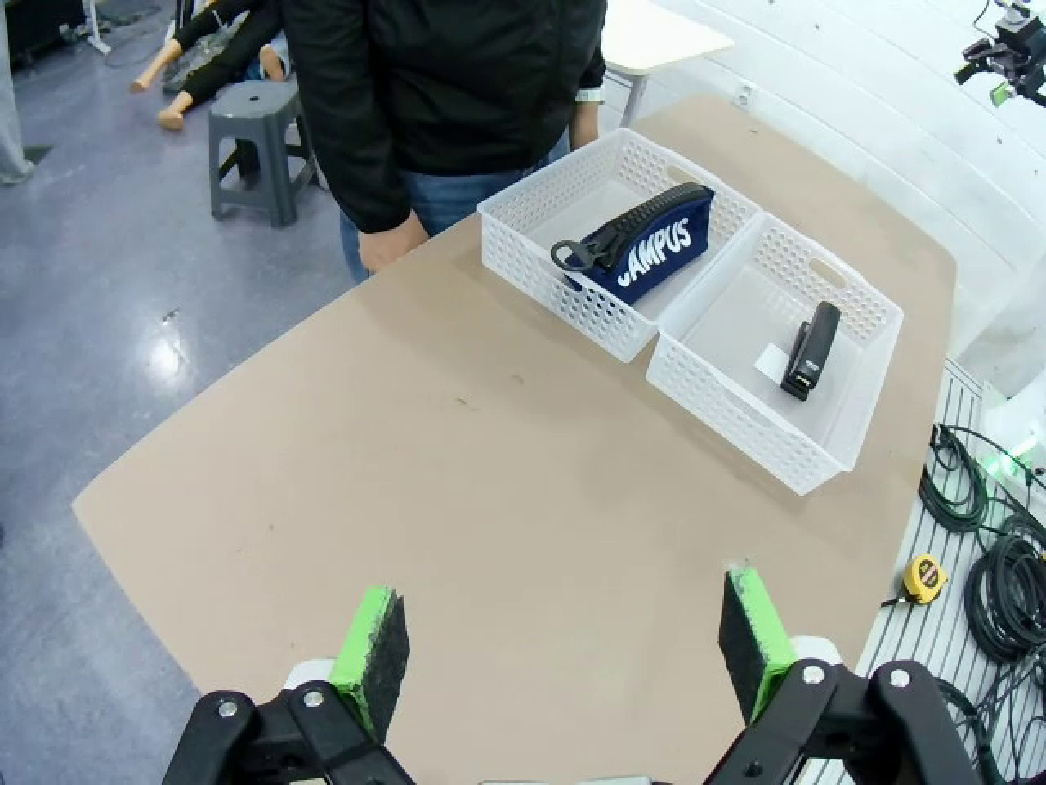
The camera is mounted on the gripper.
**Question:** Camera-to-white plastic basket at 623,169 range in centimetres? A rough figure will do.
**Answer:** 73 centimetres

